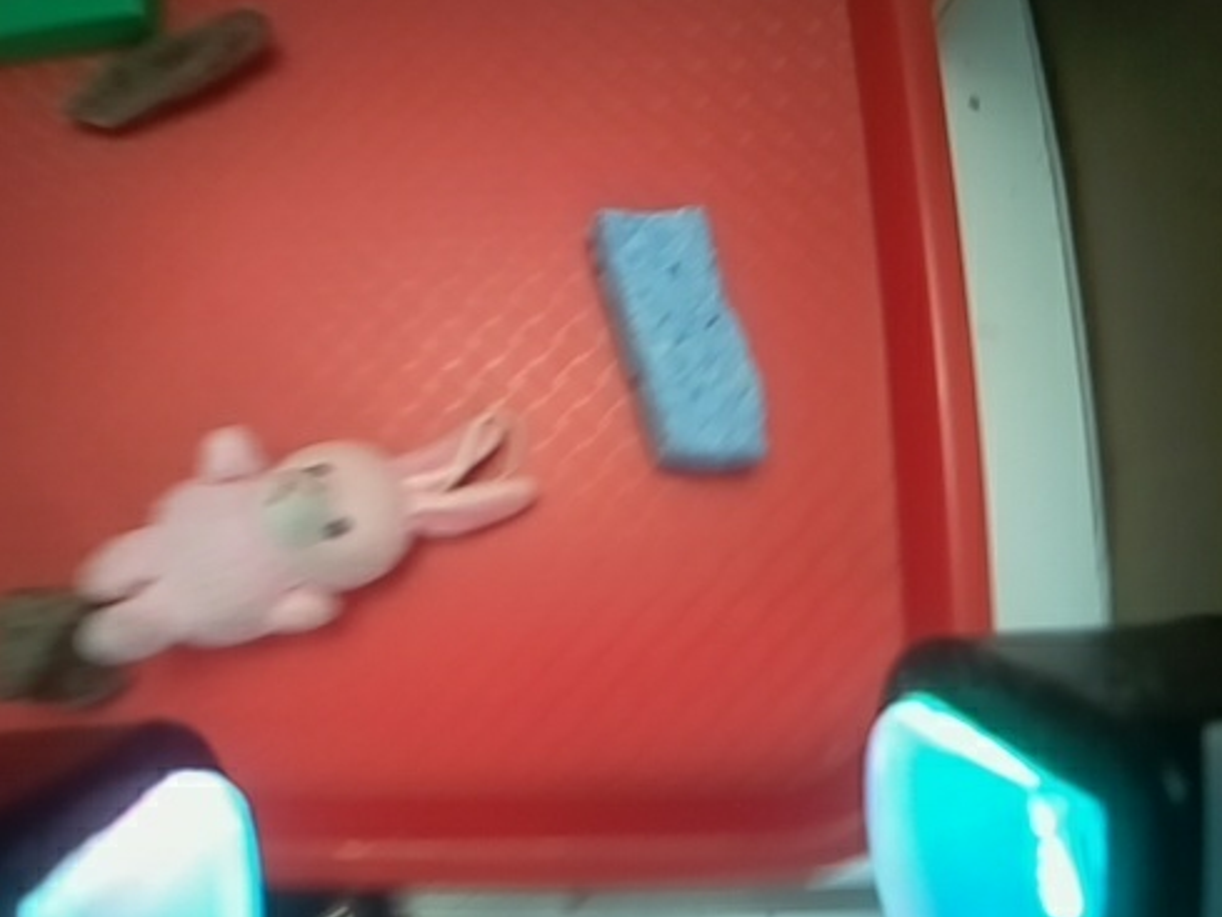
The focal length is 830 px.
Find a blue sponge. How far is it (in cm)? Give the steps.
Location: (678, 333)
Edges: (643, 214), (721, 470)
Span in pixels = sqrt((721 - 643)^2 + (470 - 214)^2) = 268 px
True span ≈ 6.5 cm
Distance from the camera = focal length * true span / span in pixels = 830 * 6.5 / 268 = 20.1 cm
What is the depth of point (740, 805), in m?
0.203
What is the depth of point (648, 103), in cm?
22.2
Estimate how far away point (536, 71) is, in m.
0.223
